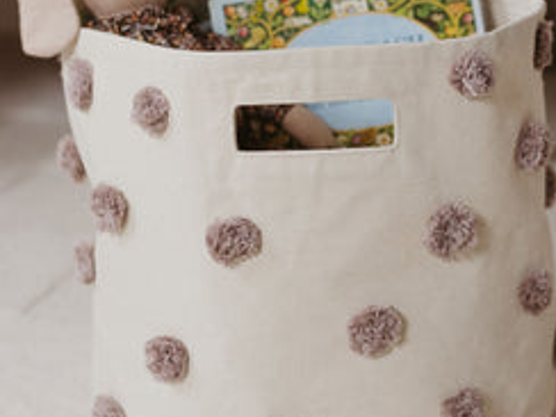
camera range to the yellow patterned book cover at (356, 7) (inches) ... 54.1
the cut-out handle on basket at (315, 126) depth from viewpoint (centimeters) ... 130.8
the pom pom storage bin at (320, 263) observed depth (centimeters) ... 123.9
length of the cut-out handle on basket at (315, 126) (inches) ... 4.3
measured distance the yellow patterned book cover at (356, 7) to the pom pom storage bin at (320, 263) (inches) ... 8.5
